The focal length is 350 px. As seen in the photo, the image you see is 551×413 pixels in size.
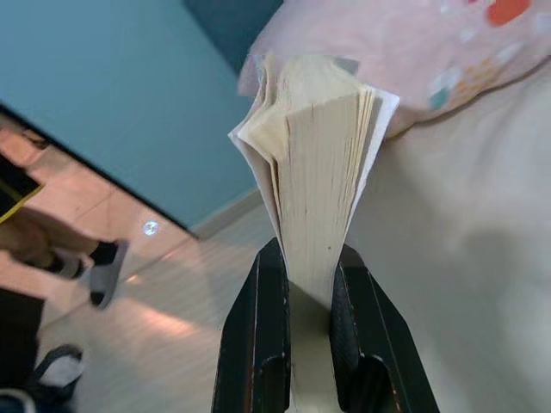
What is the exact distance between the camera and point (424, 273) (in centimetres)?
28.9

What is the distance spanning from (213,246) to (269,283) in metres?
1.02

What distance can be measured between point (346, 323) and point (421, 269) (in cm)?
24.5

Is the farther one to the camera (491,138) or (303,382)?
(491,138)

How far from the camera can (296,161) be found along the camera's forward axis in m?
0.08

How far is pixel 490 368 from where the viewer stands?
233mm

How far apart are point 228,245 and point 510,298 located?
2.821 feet

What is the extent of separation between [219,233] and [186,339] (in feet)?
1.05

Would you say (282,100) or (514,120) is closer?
(282,100)

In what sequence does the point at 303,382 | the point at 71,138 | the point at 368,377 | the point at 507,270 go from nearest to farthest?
the point at 368,377
the point at 303,382
the point at 507,270
the point at 71,138

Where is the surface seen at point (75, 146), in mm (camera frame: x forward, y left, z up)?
(808, 467, 126)

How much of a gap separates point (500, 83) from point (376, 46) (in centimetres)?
13.4

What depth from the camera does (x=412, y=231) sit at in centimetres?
31.4

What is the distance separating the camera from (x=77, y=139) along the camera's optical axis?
2.624 feet

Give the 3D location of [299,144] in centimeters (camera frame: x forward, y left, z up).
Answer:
(7.7, -0.5, 1.2)

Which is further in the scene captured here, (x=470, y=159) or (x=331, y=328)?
(x=470, y=159)

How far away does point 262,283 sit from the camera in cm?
7.7

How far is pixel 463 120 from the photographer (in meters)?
0.35

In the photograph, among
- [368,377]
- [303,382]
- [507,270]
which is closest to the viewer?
[368,377]

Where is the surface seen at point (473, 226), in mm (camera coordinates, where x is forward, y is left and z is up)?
(289, -166, -22)

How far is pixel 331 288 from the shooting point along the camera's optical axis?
3.28 inches

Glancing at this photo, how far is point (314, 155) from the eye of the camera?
0.08m

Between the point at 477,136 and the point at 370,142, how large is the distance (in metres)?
0.31
